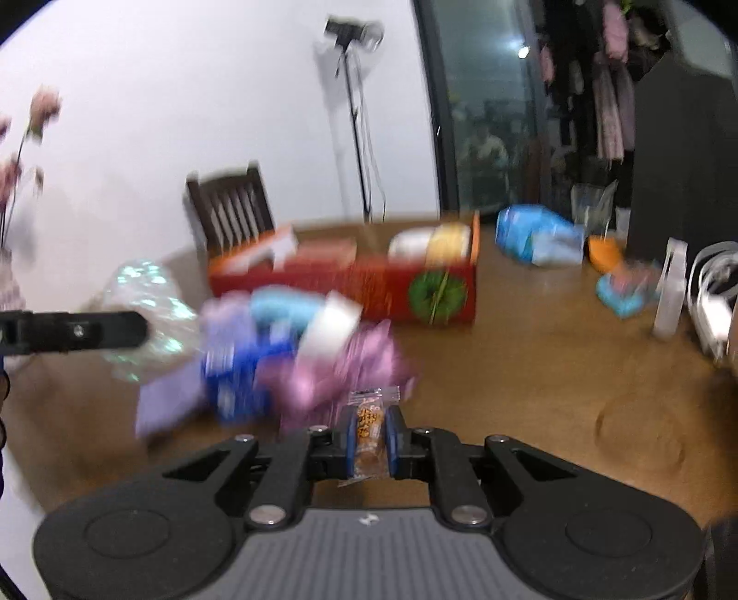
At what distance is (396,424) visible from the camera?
119 millimetres

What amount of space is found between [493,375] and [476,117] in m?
1.95

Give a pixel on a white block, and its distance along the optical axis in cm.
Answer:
(330, 330), 26.2 cm

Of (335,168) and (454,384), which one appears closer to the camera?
(454,384)

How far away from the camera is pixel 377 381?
0.767 ft

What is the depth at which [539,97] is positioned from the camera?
4.578ft

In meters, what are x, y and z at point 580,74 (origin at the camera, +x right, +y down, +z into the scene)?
(1.755, -2.164, 1.832)

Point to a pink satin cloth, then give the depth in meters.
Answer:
(342, 369), 0.229 meters

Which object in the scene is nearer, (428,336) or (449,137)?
(428,336)

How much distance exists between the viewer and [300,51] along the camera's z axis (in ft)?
4.48

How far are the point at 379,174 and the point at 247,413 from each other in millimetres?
1857

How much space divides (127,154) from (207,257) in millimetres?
435

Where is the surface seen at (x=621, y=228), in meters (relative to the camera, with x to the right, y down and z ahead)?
(2.526, -1.059, 2.650)

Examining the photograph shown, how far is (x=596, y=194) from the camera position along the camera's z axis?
0.48 metres

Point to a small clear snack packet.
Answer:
[368,427]

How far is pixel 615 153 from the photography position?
200.6 centimetres

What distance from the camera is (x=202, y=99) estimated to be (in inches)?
35.80

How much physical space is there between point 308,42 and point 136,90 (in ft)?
4.13

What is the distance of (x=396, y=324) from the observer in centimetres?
35.5

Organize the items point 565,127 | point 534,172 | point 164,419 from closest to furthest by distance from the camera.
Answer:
point 164,419 < point 534,172 < point 565,127

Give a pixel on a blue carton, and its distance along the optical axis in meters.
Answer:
[235,383], 0.233 meters
